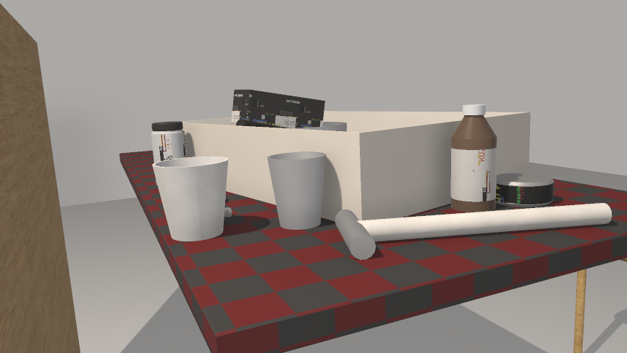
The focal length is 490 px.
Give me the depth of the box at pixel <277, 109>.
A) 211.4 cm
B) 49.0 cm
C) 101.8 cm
C

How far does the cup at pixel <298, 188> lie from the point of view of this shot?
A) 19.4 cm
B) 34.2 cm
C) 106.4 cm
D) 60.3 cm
D

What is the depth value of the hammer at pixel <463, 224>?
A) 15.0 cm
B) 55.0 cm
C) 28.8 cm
B

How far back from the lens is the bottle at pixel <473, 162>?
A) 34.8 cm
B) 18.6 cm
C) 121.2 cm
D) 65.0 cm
D

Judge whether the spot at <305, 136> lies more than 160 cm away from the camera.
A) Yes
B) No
B

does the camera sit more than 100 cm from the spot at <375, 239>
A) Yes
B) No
B

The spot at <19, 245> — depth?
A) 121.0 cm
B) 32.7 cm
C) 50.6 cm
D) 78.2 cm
D

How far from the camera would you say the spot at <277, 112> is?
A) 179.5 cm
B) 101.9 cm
B

